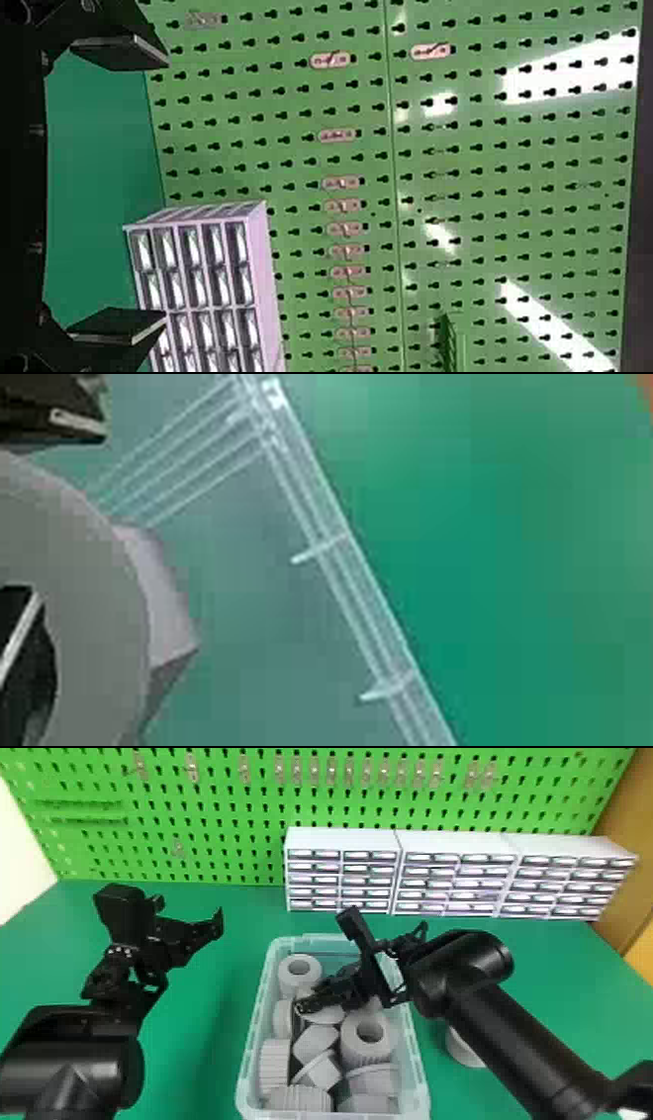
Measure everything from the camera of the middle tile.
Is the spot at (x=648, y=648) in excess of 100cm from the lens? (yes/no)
no
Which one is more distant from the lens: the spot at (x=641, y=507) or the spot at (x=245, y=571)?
the spot at (x=641, y=507)
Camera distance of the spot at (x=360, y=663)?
21.7cm
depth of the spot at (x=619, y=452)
79.4cm
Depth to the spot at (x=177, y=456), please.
23.6cm
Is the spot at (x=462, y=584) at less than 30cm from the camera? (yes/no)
no
